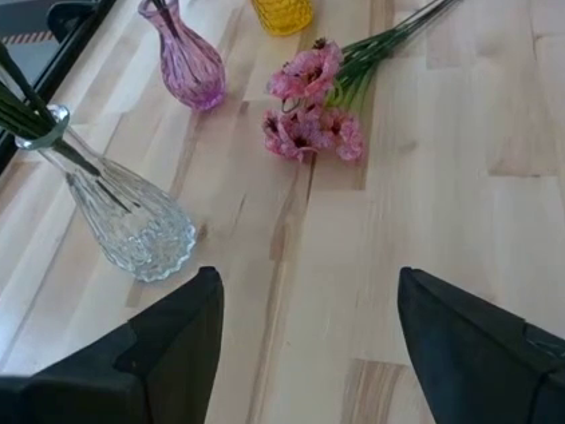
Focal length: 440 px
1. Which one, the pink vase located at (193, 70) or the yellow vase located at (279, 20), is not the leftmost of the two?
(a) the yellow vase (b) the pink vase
a
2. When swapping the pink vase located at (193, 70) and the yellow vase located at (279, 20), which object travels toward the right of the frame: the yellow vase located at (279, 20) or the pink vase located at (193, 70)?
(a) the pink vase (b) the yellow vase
a
